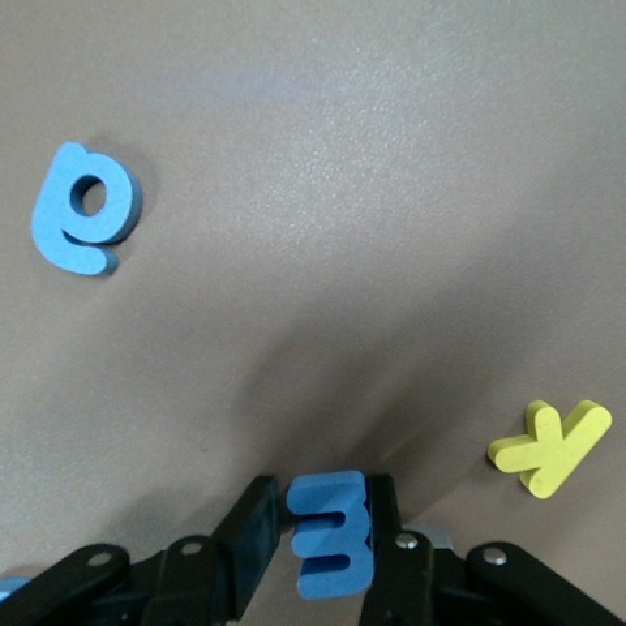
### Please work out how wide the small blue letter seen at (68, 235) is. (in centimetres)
approximately 2.4 cm

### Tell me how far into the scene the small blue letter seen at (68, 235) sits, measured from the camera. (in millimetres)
approximately 138 mm

